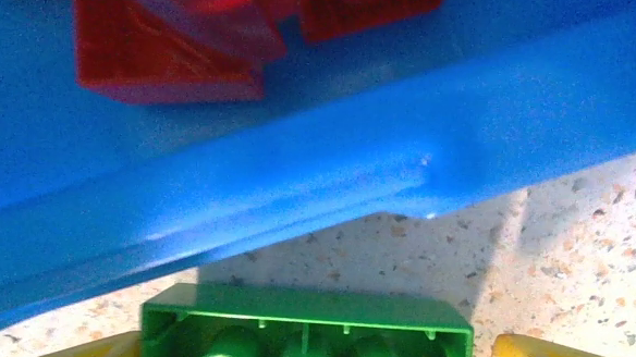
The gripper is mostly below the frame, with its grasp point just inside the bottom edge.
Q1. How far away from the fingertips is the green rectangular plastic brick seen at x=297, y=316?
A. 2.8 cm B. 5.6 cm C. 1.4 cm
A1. C. 1.4 cm

